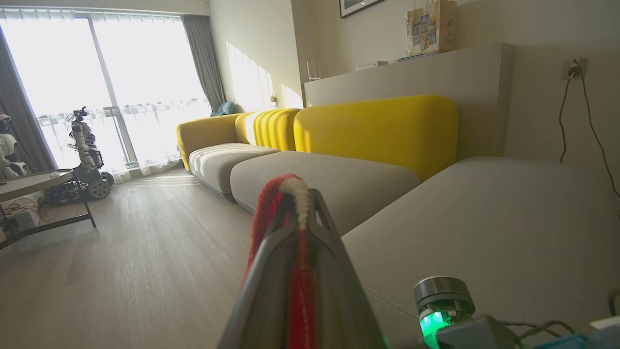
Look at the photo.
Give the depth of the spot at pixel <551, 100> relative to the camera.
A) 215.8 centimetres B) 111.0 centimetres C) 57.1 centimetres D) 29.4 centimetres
B
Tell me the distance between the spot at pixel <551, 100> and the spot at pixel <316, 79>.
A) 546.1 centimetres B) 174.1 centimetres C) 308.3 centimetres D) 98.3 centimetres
B
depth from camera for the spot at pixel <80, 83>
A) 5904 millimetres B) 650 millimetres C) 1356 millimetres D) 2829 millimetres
D
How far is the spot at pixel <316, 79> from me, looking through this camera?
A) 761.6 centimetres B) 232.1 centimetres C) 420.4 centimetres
B
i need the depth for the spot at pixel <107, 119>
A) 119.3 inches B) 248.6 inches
A
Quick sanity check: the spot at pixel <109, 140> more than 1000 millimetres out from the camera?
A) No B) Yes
B
